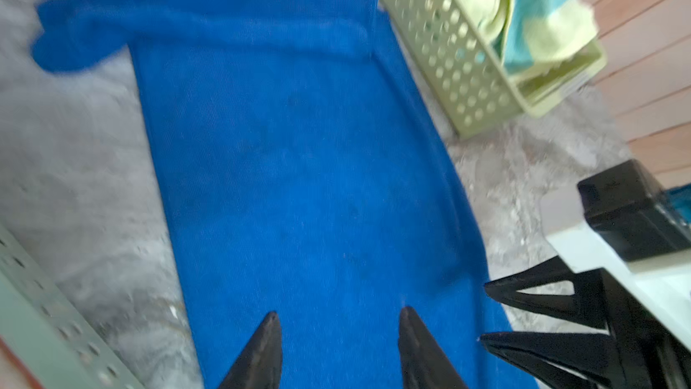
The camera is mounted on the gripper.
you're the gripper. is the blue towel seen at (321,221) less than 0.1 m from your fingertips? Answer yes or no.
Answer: no
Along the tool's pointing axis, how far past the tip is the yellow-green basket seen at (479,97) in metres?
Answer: Still 0.221 m.
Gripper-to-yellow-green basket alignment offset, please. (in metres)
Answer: Adjust 0.147 m to the right and 0.015 m up.
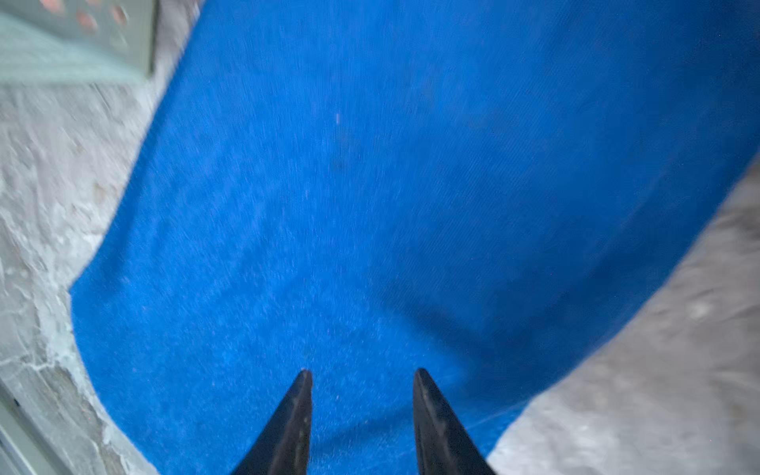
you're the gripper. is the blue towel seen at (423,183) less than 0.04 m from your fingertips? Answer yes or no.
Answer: no
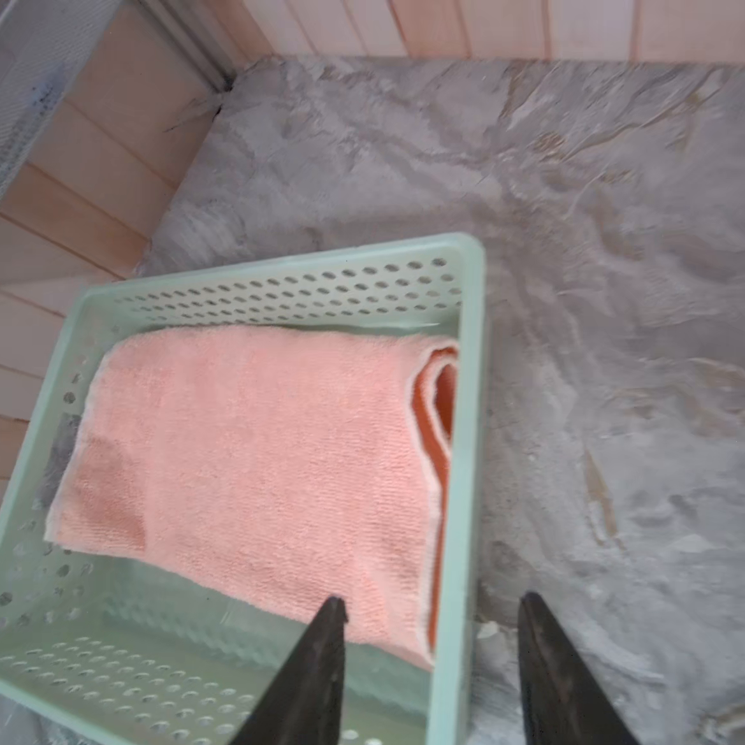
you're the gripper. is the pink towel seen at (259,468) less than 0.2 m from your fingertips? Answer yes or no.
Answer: no
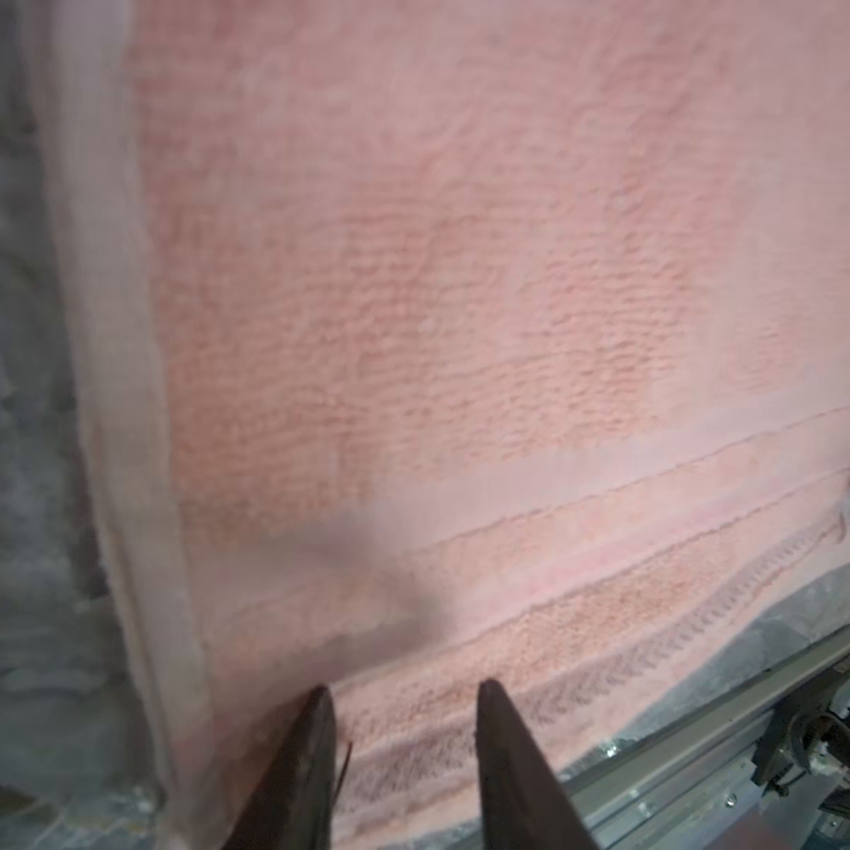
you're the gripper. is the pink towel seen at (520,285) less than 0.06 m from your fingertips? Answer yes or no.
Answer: no
